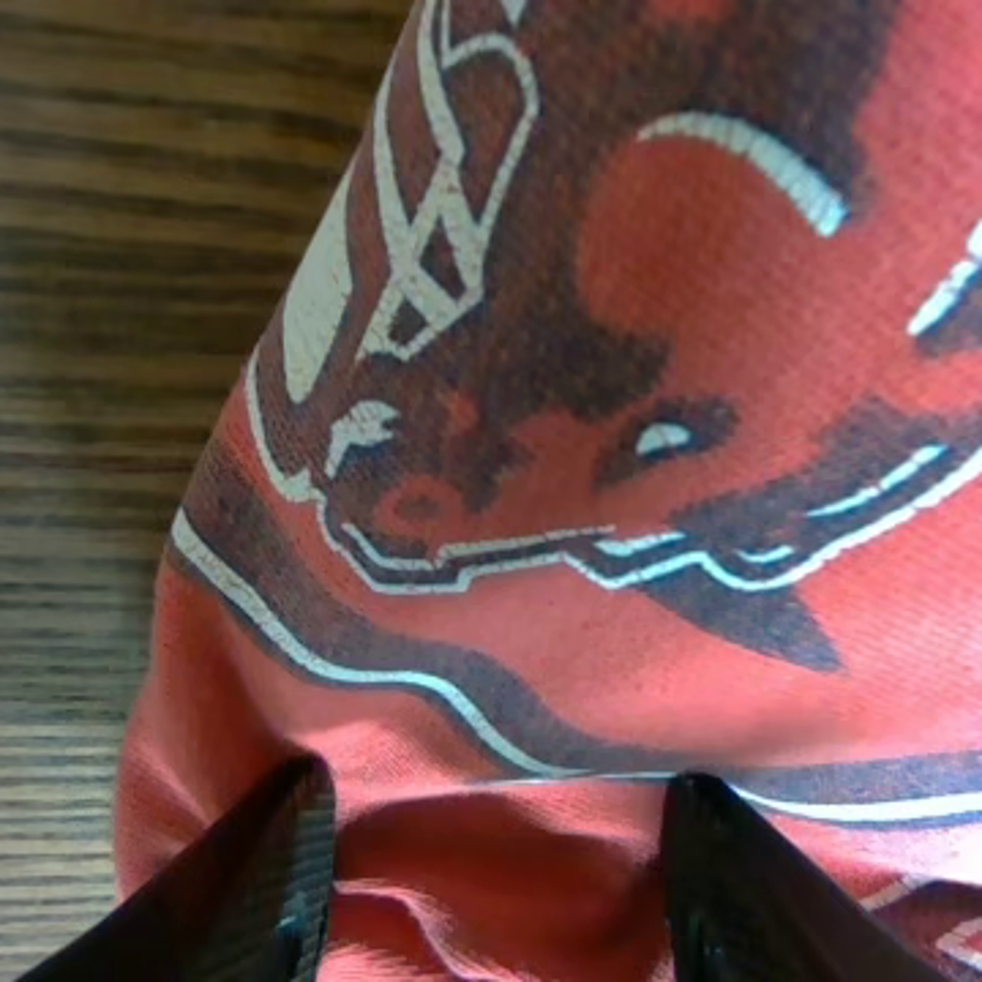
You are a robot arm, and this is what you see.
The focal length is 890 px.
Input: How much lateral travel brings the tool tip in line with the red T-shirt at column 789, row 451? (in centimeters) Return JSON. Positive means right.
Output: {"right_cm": 2.4}
